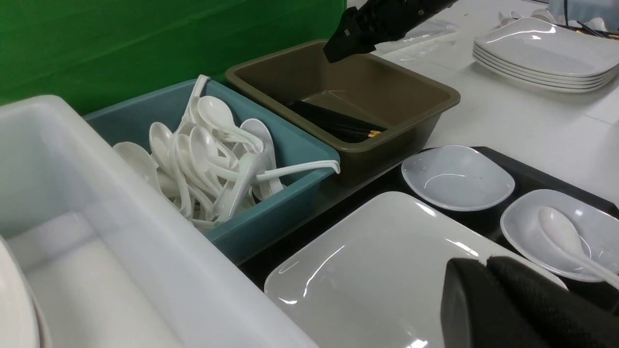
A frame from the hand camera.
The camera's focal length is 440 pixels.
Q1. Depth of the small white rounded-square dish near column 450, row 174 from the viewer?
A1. around 60.6 centimeters

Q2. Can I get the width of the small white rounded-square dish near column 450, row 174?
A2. around 13.7 centimeters

